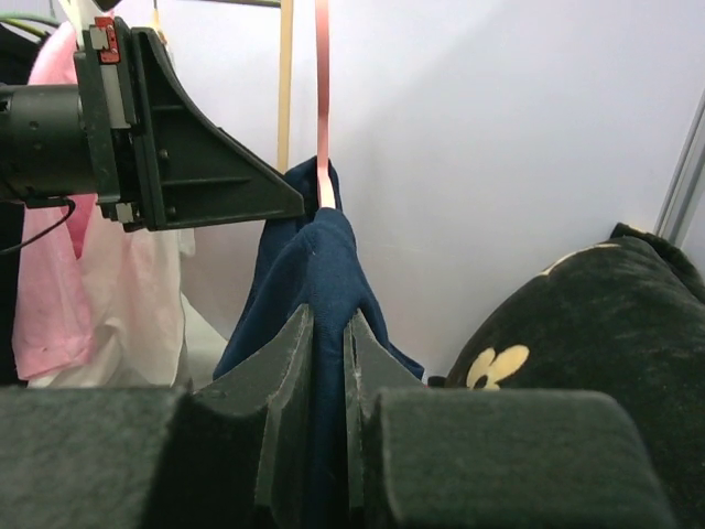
Prompt: Determine the additional camera distance of the point at (628, 371) over the point at (161, 66). (in centimetres)
Response: around 10.6 cm

Prompt: Which of the point at (401, 237) or the point at (58, 356) is the shorter distance from the camera?
Response: the point at (58, 356)

Prompt: How far away does the point at (44, 403) sit from the point where this was shot? (in centimetres)
Response: around 3.3 cm

Prompt: Could you estimate how far the point at (546, 323) is from the camera? (in centimetres)
Response: around 43.1 cm

Prompt: What distance is the point at (505, 29) from the camera at? (in centimetres)
Response: around 59.7 cm

Prompt: Kindly provide the distance between the point at (44, 403) and the point at (505, 29). (in centimetres)
Response: around 70.0 cm

